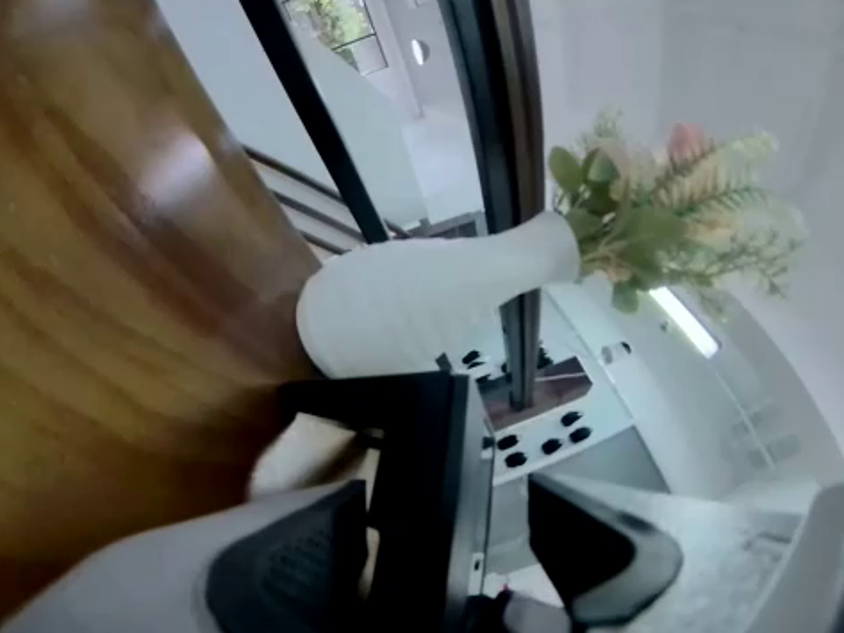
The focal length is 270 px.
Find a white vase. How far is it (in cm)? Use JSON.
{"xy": [384, 309], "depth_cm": 17.4}
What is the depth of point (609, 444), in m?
2.886
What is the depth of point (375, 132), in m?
1.481
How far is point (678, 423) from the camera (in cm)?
265.2
